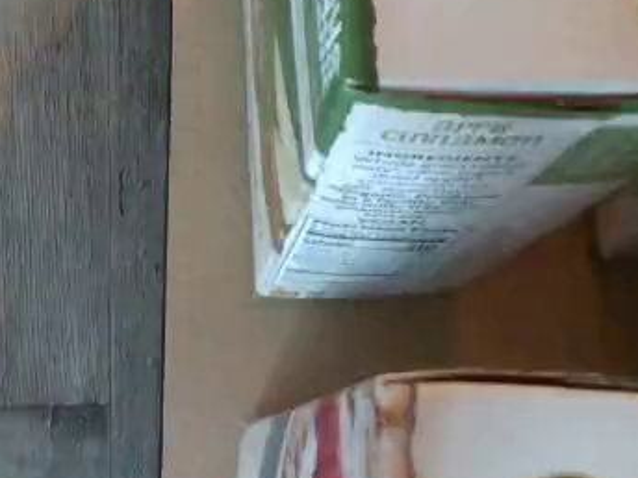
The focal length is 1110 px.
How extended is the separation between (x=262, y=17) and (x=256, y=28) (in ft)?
0.06

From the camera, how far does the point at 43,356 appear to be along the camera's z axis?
42.5 centimetres

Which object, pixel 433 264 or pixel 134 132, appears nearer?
pixel 433 264

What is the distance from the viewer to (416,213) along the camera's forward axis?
230mm

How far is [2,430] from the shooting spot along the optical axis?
418mm

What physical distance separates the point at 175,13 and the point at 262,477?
0.582 feet

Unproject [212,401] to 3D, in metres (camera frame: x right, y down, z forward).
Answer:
(-0.034, 0.051, 0.351)

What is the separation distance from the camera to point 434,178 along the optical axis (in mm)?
201

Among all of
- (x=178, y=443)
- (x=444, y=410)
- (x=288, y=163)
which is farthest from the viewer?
(x=178, y=443)

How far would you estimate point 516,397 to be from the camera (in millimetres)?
156

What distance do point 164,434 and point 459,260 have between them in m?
0.12

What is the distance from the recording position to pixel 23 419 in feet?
1.38

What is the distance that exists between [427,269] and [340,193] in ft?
0.30

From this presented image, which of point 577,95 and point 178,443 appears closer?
point 577,95

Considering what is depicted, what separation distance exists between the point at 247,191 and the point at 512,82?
0.679ft

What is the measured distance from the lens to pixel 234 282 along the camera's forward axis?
1.178 ft

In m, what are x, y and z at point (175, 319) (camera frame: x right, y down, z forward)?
(-0.046, 0.026, 0.355)

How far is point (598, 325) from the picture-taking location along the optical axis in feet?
1.21

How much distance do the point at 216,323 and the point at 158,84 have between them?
0.14 metres

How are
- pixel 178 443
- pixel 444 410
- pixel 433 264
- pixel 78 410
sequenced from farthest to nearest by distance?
pixel 78 410 → pixel 178 443 → pixel 433 264 → pixel 444 410

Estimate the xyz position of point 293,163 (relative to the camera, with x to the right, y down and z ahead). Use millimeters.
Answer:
(-5, -15, 226)

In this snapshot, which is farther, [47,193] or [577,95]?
[47,193]

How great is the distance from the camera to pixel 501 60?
0.16m
